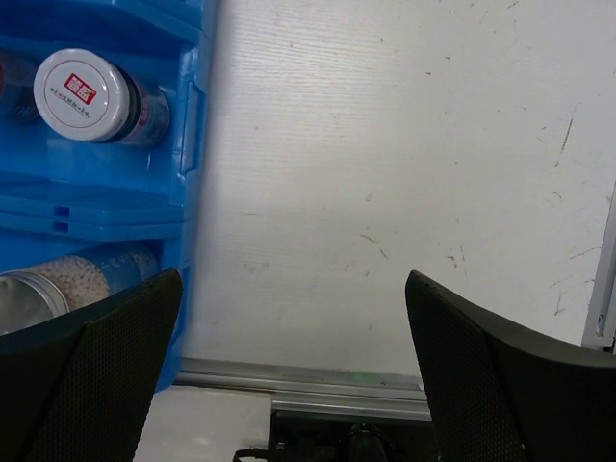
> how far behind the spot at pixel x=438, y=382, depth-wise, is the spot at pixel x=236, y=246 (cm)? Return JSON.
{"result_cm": 26.0}
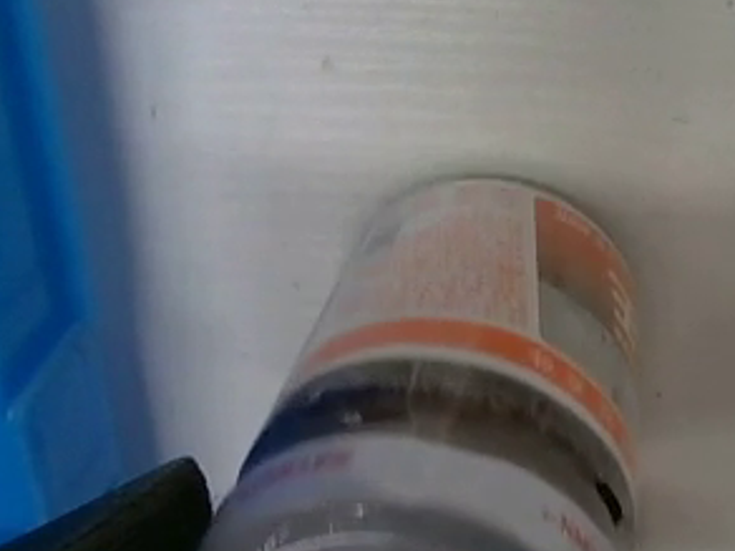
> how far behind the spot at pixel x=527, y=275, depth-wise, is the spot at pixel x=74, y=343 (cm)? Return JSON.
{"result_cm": 3.8}
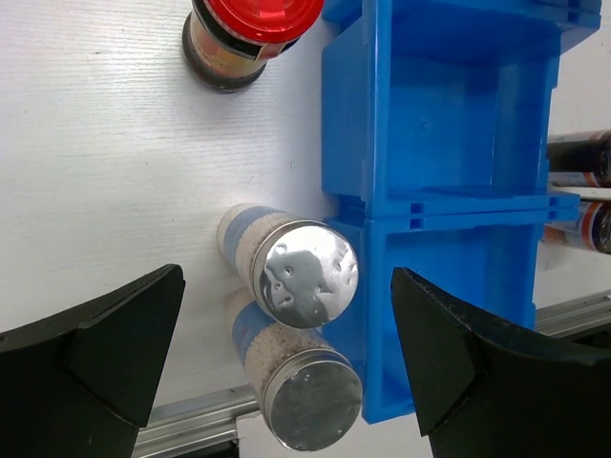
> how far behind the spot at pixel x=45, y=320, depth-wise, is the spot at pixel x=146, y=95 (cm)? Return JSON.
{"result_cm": 19.8}
